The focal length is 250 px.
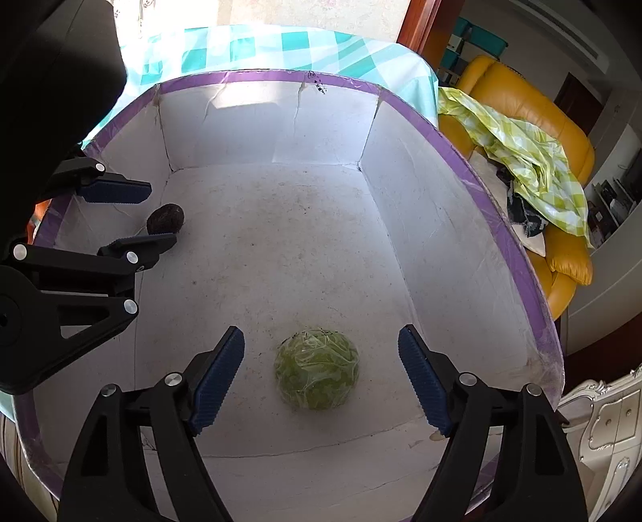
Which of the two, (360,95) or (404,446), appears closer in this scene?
(404,446)

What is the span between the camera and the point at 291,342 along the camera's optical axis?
0.157 m

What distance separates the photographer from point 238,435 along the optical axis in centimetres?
13.2

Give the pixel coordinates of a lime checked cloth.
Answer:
[533,157]

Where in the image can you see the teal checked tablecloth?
(280, 48)

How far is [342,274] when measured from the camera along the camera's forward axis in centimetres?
21.4

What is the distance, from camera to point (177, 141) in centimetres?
21.4

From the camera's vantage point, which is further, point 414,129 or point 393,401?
point 414,129

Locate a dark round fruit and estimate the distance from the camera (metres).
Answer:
(165,219), 0.182 metres

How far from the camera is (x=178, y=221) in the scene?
191 mm

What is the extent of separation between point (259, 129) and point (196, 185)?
94 mm

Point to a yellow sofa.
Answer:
(521,105)

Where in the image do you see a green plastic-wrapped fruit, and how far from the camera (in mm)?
(316, 369), 137 mm

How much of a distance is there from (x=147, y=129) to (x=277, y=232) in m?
0.169

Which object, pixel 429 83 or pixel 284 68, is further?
pixel 284 68

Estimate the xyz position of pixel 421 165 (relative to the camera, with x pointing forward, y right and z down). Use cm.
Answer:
(18.8, 8.5, -8.6)

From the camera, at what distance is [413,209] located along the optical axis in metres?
0.207

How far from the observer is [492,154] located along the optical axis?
0.774 m

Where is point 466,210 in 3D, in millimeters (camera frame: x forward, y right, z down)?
(147, 99, -39)

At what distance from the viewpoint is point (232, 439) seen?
0.427 feet

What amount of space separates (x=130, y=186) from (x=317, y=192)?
0.621 feet

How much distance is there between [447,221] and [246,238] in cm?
17.0

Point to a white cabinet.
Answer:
[602,418]
